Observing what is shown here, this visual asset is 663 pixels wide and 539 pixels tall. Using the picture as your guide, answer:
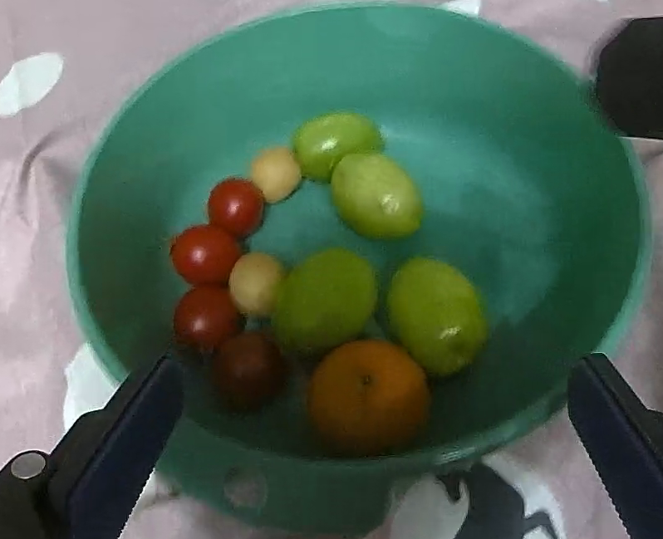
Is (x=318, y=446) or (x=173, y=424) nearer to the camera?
(x=173, y=424)

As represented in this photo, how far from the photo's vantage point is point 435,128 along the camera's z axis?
24.7cm

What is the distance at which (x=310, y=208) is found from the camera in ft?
0.818

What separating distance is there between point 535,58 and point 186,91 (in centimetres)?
15.3

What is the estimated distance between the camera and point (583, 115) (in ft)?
0.578

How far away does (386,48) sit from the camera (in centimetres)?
22.7

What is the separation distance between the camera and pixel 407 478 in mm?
114

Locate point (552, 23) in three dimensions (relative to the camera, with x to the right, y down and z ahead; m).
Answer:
(0.169, -0.187, 0.334)

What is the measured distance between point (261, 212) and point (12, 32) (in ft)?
1.120

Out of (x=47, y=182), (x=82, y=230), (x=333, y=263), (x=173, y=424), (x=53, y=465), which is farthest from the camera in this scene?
(x=47, y=182)

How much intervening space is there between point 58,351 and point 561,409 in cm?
19.3

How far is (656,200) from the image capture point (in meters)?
0.241

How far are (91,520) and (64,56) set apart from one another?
0.379 meters

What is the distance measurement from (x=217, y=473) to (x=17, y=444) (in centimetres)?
14.0

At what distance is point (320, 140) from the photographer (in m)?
0.239

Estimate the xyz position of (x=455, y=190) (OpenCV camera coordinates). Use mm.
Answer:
(61, -38, 243)

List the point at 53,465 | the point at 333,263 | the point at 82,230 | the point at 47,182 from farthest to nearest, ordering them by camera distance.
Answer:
the point at 47,182
the point at 333,263
the point at 82,230
the point at 53,465

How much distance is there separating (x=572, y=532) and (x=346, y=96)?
0.736 feet

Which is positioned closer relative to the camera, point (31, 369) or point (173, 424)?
point (173, 424)

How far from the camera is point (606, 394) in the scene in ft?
0.292

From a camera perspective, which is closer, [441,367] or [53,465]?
[53,465]

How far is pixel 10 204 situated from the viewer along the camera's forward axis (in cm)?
23.5

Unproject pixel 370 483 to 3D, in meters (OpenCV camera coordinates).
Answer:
(0.008, 0.051, 0.114)
